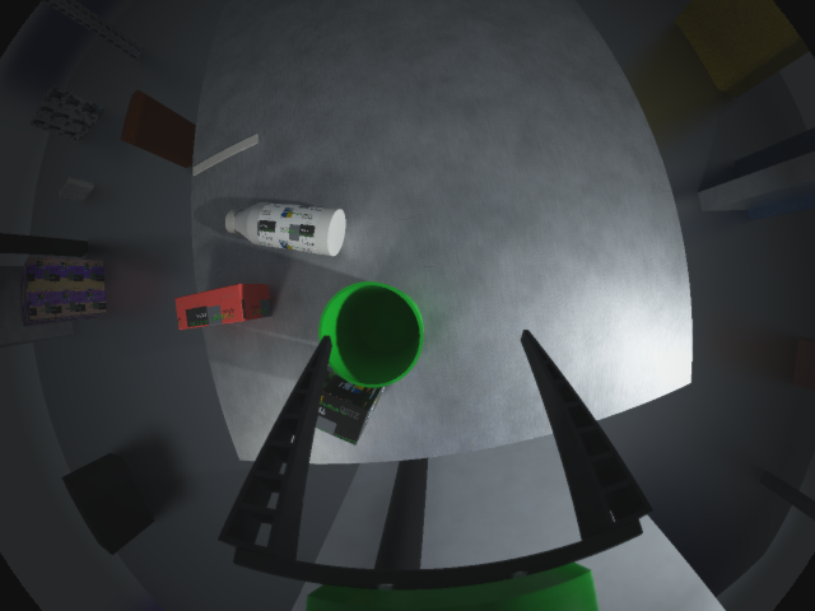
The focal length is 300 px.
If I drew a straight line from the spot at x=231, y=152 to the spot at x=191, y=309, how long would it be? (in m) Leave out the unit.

0.231

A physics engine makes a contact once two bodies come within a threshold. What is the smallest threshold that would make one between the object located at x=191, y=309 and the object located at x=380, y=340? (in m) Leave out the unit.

0.106

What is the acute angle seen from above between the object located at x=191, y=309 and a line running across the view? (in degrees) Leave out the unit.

7

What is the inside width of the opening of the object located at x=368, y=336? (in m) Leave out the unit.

0.080

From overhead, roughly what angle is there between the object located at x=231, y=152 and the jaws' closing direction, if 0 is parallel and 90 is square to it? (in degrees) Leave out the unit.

10

